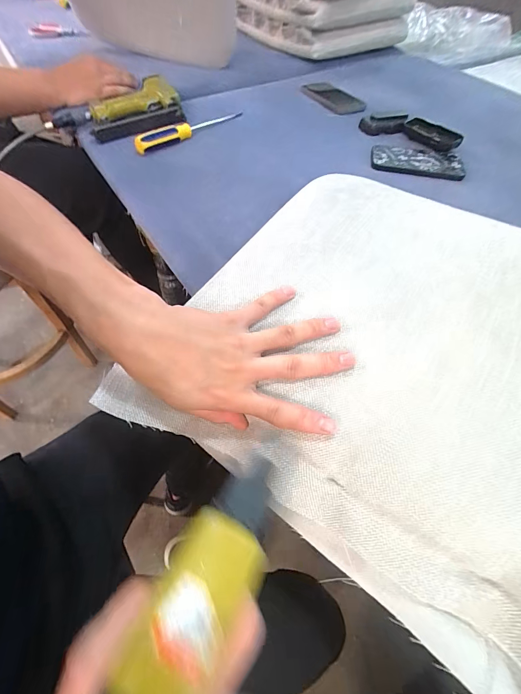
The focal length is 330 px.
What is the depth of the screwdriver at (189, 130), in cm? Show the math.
Opposite edges: (134, 147), (241, 112)
Real span across the line of sight ≈ 21.7 cm
Span in pixels = √((241 − 134)² + (147 − 112)²) = 113 px
Depth = focal length × real span / span in pixels = 330 × 21.7 / 113 = 63.4 cm
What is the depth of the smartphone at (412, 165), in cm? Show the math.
Opposite edges: (370, 155), (464, 168)
Real span across the line of sight ≈ 17.2 cm
Span in pixels = √((464 − 370)² + (168 − 155)²) = 95 px
Depth = focal length × real span / span in pixels = 330 × 17.2 / 95 = 59.7 cm
